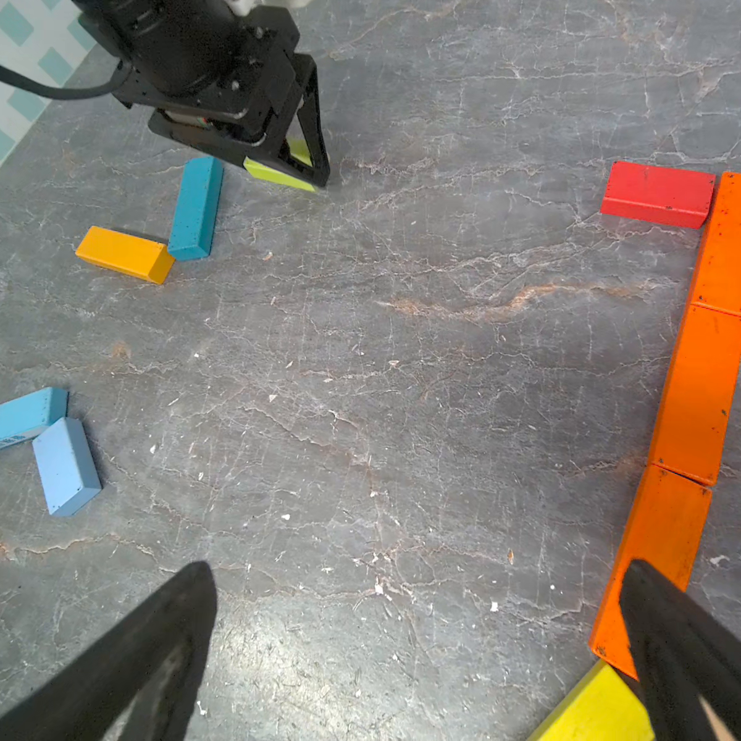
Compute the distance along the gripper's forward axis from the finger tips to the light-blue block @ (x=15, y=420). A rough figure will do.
20 centimeters
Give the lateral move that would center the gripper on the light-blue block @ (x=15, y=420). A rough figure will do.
31 centimeters left
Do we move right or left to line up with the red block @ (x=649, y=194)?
right
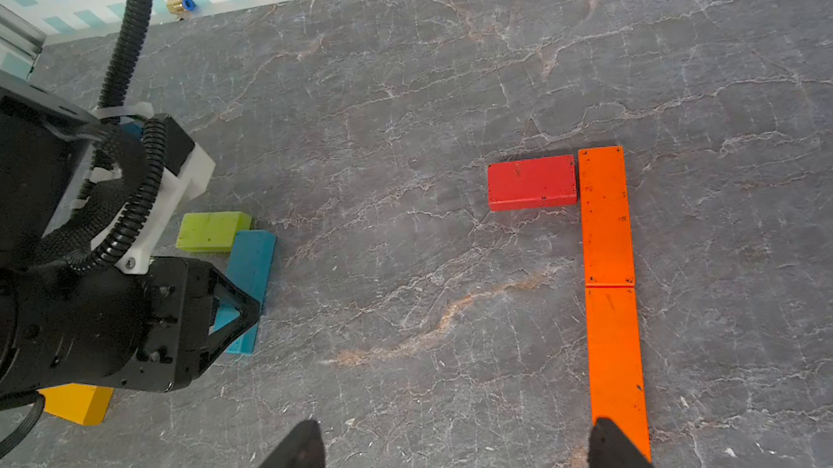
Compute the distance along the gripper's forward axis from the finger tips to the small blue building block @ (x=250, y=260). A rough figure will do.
22 centimeters
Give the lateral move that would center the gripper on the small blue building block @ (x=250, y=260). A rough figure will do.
17 centimeters left
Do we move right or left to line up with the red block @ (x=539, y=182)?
right
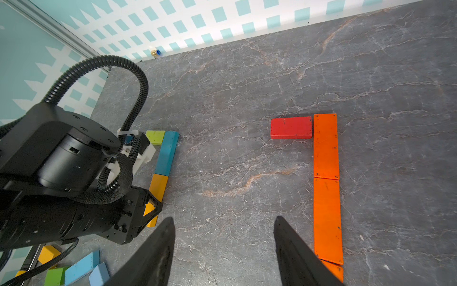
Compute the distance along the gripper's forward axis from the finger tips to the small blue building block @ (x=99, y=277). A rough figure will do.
10 centimeters
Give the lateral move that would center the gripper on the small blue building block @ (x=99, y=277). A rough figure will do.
24 centimeters left
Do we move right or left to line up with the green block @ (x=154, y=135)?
left
